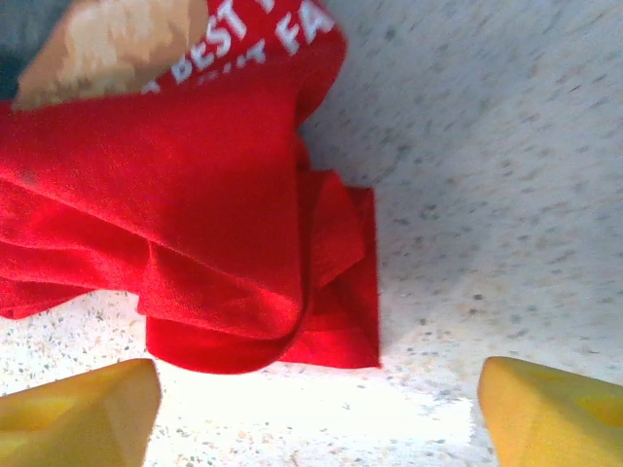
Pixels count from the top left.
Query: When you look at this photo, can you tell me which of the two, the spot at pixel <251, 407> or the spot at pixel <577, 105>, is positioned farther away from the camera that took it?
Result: the spot at pixel <251, 407>
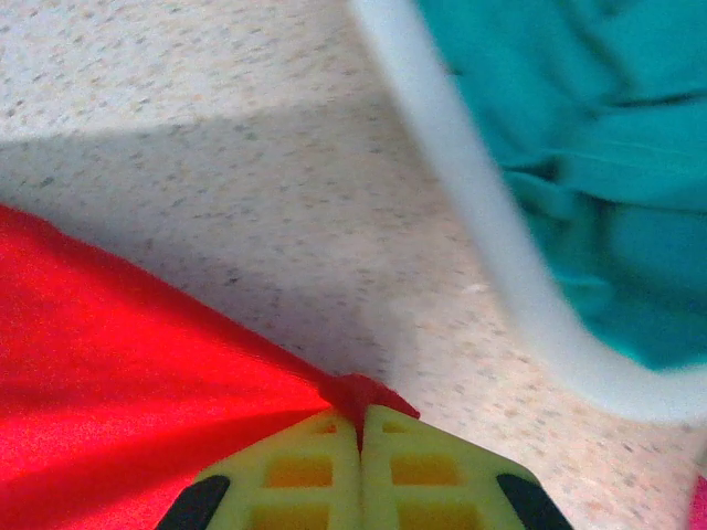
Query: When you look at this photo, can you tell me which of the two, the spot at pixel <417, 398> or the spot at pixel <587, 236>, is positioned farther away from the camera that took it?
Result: the spot at pixel <417, 398>
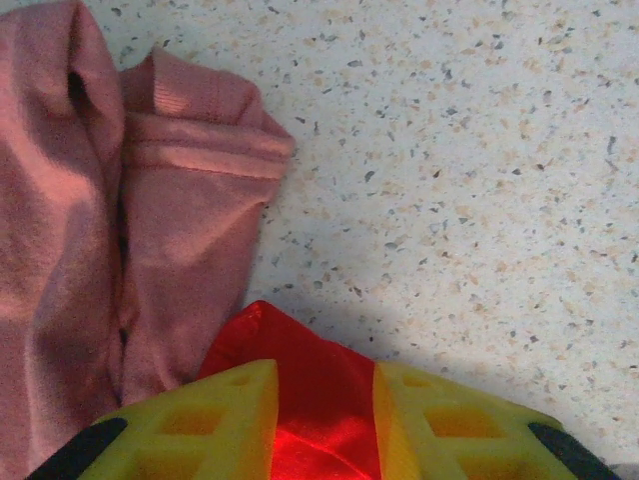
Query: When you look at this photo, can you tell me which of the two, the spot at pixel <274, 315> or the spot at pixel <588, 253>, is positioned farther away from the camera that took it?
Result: the spot at pixel <588, 253>
